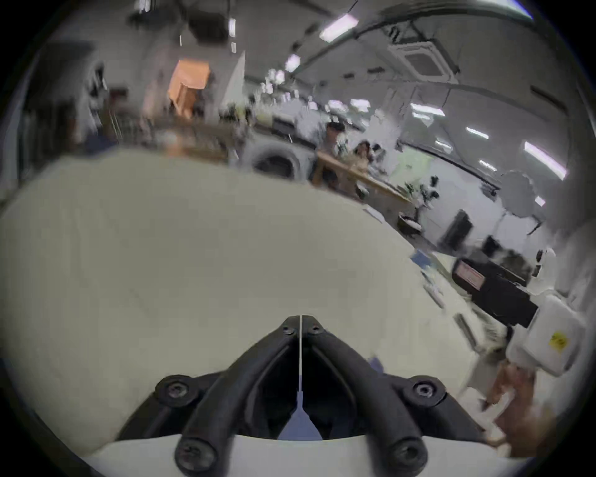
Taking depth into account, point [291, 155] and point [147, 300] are 4.6 ft apart.
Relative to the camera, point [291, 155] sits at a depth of 4.4 ft.
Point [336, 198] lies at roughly 3.5 ft from the camera.
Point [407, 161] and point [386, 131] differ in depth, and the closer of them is point [407, 161].
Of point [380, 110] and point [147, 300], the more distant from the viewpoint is point [380, 110].
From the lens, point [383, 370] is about 0.8 ft away.
